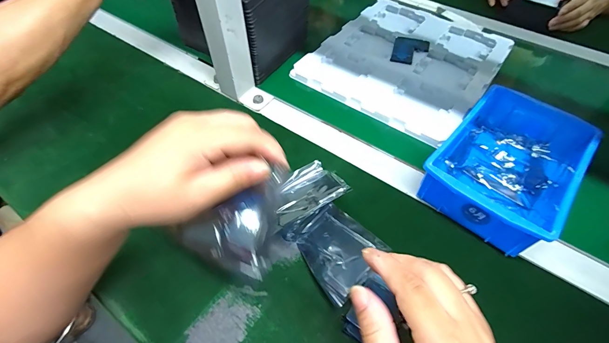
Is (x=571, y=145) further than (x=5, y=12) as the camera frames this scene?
Yes

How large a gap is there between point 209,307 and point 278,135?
0.24 metres

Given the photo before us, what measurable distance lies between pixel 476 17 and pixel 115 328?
1.34 metres

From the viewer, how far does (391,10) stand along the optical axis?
2.137 ft

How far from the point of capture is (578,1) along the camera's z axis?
0.58 m

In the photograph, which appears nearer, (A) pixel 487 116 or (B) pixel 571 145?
(B) pixel 571 145

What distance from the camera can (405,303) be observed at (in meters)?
0.18

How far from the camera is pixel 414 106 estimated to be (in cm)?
48.0

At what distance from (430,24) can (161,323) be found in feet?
2.18

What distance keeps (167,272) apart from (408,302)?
25.0 cm

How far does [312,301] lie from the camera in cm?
30.7

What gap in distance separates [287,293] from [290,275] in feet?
0.06

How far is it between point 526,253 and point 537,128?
176 mm

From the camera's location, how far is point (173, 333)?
0.29 metres

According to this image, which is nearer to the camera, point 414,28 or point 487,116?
point 487,116

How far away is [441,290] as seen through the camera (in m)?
0.18

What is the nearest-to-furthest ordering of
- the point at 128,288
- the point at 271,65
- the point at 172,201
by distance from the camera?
the point at 172,201 < the point at 128,288 < the point at 271,65

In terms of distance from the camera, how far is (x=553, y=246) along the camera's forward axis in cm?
34.8

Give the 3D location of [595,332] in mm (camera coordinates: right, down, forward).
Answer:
(293, 162, 310)

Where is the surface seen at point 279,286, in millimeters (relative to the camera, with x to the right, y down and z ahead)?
(-26, 117, 315)

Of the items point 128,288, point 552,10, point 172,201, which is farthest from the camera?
point 552,10

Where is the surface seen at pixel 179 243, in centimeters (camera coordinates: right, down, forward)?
(-13.5, 7.8, 33.2)

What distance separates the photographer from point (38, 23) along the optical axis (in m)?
0.34
